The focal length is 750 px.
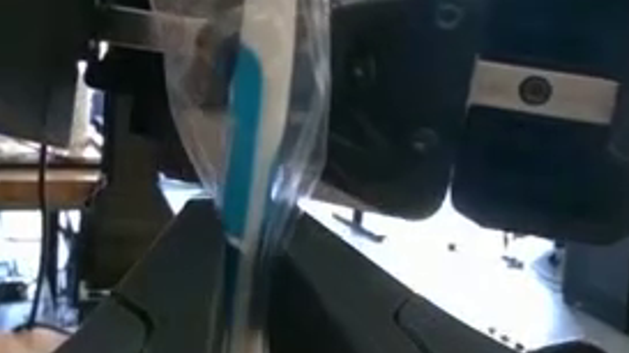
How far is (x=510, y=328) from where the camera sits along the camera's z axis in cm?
315.8

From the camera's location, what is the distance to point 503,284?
3685 mm

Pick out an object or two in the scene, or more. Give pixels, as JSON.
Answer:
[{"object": "clear wrapper", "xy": [243, 49]}]

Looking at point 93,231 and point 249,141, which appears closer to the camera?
point 249,141

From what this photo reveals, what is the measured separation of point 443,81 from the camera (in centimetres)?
17.6

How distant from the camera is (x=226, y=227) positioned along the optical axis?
9.4 centimetres

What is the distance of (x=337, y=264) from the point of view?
0.09 meters

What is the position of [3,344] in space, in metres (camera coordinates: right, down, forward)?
(-0.272, 0.148, 0.634)

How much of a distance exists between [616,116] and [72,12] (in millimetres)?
125

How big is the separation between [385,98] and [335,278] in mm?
100

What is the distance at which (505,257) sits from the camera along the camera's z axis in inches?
159.90

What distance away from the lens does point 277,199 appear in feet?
0.32

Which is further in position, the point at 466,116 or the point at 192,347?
the point at 466,116

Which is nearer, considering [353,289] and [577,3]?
[353,289]

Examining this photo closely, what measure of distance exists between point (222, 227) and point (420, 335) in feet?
0.10

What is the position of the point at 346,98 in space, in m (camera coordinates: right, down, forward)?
(0.007, -0.018, 0.176)

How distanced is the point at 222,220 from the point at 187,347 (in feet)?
0.10

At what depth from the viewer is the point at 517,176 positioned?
184 millimetres
